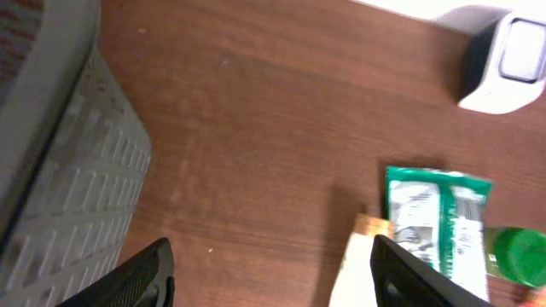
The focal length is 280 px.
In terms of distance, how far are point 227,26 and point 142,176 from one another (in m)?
0.26

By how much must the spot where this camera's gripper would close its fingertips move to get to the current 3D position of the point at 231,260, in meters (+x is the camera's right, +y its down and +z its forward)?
(-0.055, 0.105, 0.267)

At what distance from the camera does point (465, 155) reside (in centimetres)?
43.7

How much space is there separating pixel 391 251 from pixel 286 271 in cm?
31.6

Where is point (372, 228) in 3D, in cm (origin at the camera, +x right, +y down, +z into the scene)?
(12.2, 9.3, 34.5)

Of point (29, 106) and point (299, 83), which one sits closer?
point (29, 106)

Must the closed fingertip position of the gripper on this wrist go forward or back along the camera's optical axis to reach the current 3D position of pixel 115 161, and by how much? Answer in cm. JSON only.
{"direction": "forward", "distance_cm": 13.4}

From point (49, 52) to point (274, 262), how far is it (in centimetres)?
33.3

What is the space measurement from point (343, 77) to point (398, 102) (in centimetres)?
9.8

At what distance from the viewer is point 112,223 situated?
0.26 m

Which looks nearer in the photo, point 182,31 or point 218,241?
point 218,241

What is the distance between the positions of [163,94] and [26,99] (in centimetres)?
30.7

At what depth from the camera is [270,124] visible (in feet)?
1.32

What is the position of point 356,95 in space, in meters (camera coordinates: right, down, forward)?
(0.127, -0.093, 0.431)

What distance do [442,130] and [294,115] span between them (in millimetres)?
240

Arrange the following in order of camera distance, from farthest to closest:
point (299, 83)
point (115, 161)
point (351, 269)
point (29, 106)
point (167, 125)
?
1. point (299, 83)
2. point (167, 125)
3. point (351, 269)
4. point (115, 161)
5. point (29, 106)

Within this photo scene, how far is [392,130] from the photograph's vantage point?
428 millimetres

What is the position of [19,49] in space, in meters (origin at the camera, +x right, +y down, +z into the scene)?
(-0.229, -0.094, 0.246)

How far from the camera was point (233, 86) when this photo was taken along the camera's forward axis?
407 mm

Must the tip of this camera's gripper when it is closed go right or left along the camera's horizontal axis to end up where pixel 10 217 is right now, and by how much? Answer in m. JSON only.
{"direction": "left", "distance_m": 0.092}

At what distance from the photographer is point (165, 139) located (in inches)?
14.97

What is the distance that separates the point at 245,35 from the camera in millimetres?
425

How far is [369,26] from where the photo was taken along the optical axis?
17.96 inches

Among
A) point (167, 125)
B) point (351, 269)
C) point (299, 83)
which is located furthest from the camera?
point (299, 83)

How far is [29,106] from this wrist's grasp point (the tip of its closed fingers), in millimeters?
102

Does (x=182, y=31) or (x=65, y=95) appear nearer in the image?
(x=65, y=95)

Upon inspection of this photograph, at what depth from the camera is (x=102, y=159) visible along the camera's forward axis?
0.659 feet
